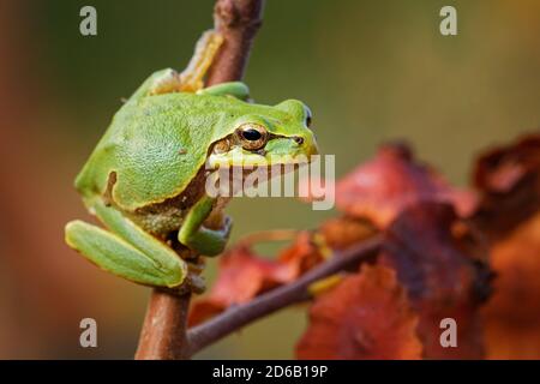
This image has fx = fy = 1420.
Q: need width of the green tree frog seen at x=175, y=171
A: Approximately 0.8 inches.
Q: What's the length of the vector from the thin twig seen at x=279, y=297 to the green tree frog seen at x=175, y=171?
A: Approximately 1.3 inches.
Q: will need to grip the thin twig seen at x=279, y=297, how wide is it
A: Approximately 0.1 inches.
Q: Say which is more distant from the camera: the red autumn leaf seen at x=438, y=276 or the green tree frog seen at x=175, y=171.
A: The red autumn leaf.
